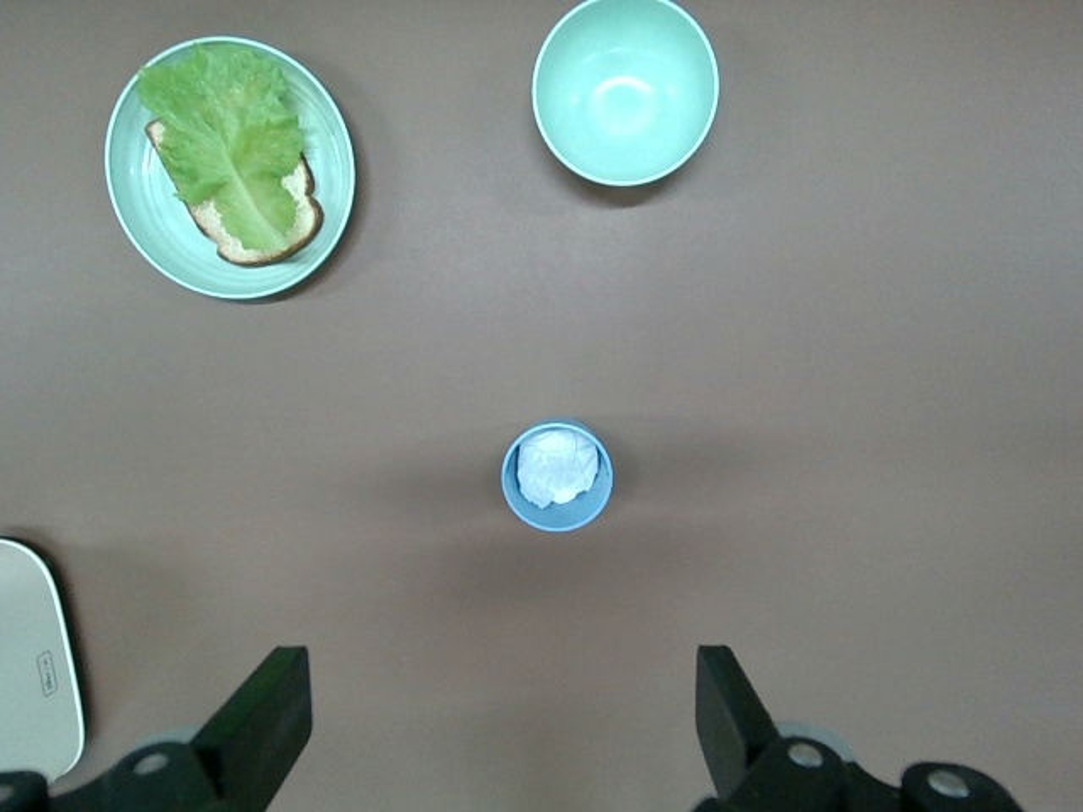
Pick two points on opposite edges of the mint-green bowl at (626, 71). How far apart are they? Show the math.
Real size ~ 13.5 cm
Opposite edges: (533, 93), (718, 93)
Apparent size = 718 - 533 = 185 px
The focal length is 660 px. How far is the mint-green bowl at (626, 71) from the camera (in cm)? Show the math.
Distance from the camera = focal length * real size / apparent size = 660 * 13.5 / 185 = 48.2 cm
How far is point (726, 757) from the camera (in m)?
0.123
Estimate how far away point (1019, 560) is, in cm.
57.1
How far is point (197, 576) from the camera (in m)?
0.592
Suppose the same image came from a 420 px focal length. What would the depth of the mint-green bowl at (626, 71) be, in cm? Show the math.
Distance from the camera = focal length * real size / apparent size = 420 * 13.5 / 185 = 30.6 cm
